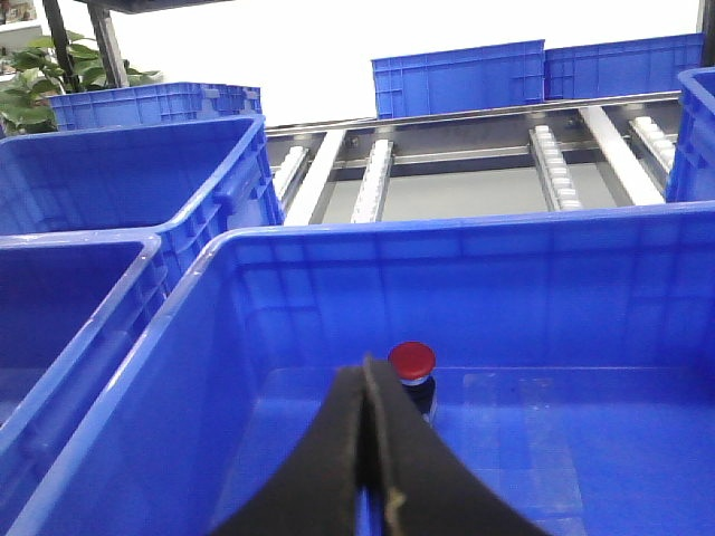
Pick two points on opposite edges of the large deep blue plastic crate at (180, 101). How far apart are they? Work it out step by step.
Real size ≈ 63.7 cm
Opposite edges: (55, 112), (260, 95)
Size in pixels = √((260 − 55)² + (112 − 95)²) = 206 px
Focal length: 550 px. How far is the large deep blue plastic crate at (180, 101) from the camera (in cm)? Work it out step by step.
Distance = focal length × real size ÷ size in pixels = 550 × 63.7 ÷ 206 = 170.1 cm
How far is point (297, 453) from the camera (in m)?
0.080
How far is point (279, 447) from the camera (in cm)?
48.1
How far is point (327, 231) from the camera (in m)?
0.464
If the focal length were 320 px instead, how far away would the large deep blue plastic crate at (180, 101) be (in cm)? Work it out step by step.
Distance = focal length × real size ÷ size in pixels = 320 × 63.7 ÷ 206 = 99.0 cm
